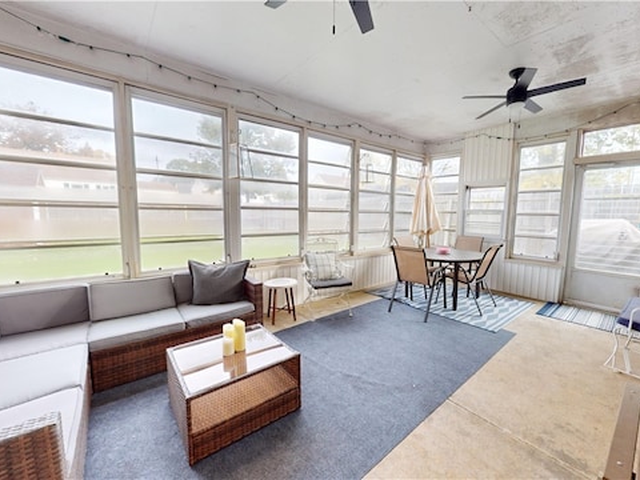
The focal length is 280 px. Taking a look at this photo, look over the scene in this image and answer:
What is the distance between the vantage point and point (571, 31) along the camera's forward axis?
210 centimetres

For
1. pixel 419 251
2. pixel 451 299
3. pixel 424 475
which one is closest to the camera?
pixel 424 475

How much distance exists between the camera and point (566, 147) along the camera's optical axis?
3.79 meters

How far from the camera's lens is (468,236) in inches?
188

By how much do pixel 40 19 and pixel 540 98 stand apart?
17.0 feet

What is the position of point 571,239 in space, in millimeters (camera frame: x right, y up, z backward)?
(3771, 6, -3832)

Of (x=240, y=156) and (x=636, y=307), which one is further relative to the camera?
(x=240, y=156)

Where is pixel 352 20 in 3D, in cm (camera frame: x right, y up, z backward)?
(28, 173, -223)

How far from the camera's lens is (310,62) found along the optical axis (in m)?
2.93

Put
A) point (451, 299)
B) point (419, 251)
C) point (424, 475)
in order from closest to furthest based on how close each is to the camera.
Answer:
1. point (424, 475)
2. point (419, 251)
3. point (451, 299)

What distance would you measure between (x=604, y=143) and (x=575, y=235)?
51.6 inches

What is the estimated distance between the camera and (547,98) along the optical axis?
3.36 meters

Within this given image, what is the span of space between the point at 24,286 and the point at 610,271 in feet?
21.6

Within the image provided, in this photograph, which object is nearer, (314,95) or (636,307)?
(636,307)

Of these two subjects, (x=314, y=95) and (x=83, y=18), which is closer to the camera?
(x=83, y=18)

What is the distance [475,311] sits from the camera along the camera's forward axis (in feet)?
12.2

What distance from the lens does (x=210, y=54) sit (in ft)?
9.61

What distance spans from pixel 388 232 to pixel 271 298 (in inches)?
104

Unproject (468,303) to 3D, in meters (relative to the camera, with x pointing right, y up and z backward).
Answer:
(2.28, -0.96, -4.05)

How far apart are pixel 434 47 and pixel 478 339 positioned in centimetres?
293

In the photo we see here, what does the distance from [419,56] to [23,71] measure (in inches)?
133

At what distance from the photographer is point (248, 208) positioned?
3720mm

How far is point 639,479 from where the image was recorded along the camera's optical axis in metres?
0.84
